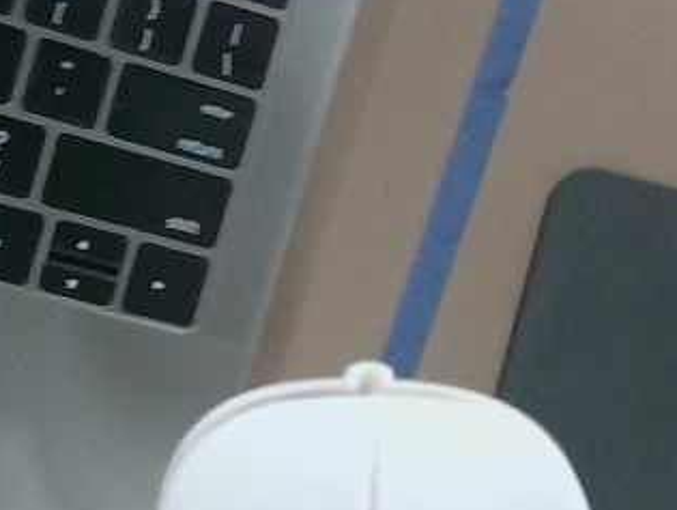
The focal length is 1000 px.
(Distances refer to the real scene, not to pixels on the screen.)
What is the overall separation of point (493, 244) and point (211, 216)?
7.2 centimetres

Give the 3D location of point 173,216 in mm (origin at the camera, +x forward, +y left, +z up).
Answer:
(224, 37, 9)

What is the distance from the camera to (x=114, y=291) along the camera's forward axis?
224 mm

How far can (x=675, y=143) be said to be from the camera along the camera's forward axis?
25.5 centimetres

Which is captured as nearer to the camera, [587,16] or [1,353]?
[1,353]

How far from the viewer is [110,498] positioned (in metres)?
0.229

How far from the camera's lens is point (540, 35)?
0.245 m

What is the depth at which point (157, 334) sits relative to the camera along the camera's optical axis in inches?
8.92

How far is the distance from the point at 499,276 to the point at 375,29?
0.068 m

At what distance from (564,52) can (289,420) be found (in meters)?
0.153

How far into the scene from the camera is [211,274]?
0.228 meters

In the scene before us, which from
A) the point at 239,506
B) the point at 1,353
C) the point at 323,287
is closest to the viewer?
the point at 239,506

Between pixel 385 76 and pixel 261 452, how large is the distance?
5.31 inches

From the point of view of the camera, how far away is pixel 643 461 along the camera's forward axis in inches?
10.37

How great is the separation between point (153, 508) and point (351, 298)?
0.225 ft

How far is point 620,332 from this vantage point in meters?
0.258

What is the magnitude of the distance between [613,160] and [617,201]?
0.010 metres

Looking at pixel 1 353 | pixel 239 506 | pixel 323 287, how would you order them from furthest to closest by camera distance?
pixel 323 287 > pixel 1 353 > pixel 239 506

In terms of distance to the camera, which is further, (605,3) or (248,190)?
(605,3)

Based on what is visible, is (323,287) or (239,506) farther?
(323,287)

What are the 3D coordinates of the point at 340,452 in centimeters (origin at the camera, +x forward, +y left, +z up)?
(12.5, 0.0, -2.5)

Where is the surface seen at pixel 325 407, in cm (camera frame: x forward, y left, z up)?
(12.6, 0.2, -1.9)

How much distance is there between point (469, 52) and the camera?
0.796 feet
